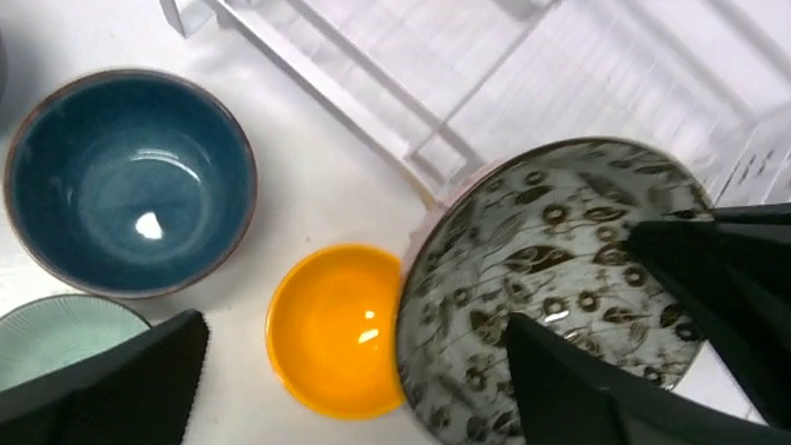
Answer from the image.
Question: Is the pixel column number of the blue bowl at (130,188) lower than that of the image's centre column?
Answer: Yes

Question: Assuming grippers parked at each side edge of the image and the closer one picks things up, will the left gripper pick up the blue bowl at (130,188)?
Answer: Yes

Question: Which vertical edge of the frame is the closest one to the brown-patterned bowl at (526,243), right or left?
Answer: Right

